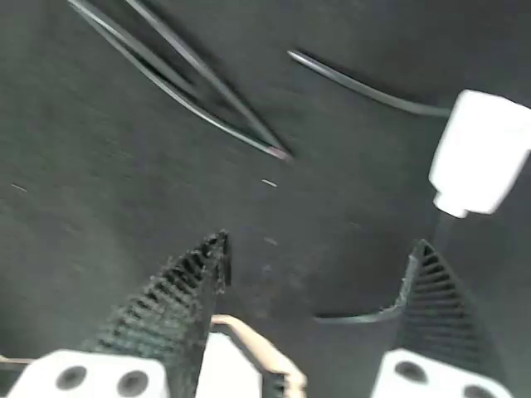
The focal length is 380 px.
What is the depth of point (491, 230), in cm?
21.6
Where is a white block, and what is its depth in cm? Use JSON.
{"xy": [482, 149], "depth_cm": 18.6}
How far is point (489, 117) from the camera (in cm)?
18.0
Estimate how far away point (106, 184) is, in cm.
21.6
